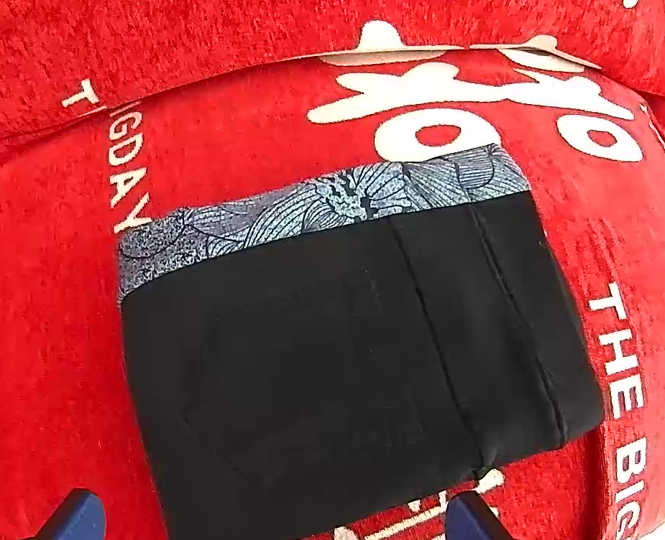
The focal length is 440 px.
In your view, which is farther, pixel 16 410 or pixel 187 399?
pixel 16 410

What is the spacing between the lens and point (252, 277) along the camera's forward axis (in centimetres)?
23.8

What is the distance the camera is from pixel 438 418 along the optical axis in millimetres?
224

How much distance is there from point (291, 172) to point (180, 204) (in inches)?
3.55

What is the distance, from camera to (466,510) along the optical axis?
0.10 m

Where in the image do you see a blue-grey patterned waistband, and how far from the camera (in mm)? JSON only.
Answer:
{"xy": [342, 197], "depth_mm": 256}

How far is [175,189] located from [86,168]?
9.7 centimetres

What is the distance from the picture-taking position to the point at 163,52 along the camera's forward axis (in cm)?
31.6

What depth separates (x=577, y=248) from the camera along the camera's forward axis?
1.115ft

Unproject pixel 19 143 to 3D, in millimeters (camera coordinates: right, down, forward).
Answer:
(-298, -144, 350)

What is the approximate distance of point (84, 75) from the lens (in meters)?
0.31

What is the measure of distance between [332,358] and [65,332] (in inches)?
8.44

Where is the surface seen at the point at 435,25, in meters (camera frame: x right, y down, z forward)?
(0.102, -0.235, 0.367)

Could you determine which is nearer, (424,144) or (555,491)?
(555,491)

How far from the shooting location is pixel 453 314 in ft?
0.81

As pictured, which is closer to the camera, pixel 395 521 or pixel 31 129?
pixel 395 521

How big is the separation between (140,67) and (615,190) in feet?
1.45

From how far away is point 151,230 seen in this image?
246 mm
